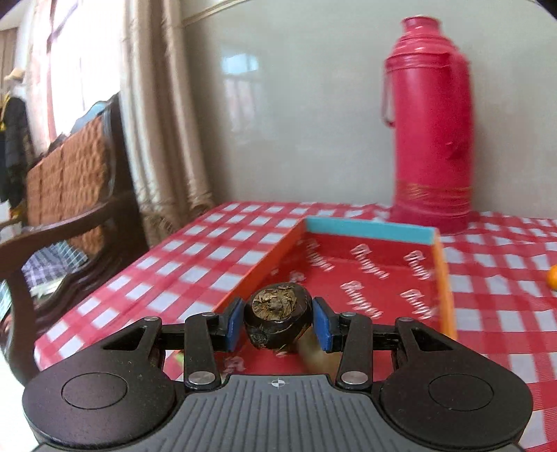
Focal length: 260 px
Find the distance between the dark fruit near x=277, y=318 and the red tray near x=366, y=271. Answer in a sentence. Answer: I'd say 8.2 in.
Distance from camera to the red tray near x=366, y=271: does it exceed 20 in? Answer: No
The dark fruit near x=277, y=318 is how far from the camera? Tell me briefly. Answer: Maybe 4.9 in.
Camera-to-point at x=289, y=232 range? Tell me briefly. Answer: About 11.7 in from the camera.
